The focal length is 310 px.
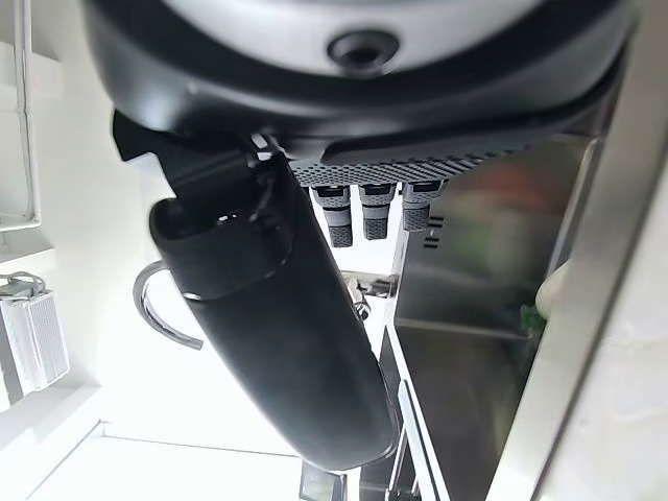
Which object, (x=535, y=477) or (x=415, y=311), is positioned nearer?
(x=535, y=477)

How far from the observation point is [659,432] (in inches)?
3.63

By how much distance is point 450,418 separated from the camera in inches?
11.22

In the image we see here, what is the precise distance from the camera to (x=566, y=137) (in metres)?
0.355

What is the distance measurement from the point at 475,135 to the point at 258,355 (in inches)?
2.26

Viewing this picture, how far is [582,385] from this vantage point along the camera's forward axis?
5.04 inches

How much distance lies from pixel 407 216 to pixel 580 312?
0.294 ft

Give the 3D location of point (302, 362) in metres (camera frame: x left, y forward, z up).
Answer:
(0.006, 0.064, -0.021)

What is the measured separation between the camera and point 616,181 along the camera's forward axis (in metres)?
0.122

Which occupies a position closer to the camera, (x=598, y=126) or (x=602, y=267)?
(x=602, y=267)

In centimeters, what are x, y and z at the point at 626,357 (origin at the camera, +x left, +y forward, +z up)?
(-10.3, 10.9, -3.4)

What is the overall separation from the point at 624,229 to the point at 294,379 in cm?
13.2

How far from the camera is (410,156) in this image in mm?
60

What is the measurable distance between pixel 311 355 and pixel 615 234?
129mm

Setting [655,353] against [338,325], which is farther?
[655,353]

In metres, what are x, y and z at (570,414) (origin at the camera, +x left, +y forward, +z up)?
(-0.100, 0.132, -0.065)

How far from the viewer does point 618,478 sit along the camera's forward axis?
0.339 ft

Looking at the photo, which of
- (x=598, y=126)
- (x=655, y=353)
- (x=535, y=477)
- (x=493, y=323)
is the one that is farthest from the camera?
(x=493, y=323)

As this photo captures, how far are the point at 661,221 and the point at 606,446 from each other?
81 millimetres

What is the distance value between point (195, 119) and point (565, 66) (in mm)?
56

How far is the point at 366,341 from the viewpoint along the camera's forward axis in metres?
0.072

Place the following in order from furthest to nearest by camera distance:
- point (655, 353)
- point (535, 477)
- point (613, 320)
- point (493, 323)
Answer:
point (493, 323)
point (535, 477)
point (613, 320)
point (655, 353)

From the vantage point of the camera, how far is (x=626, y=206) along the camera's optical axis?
0.382 ft
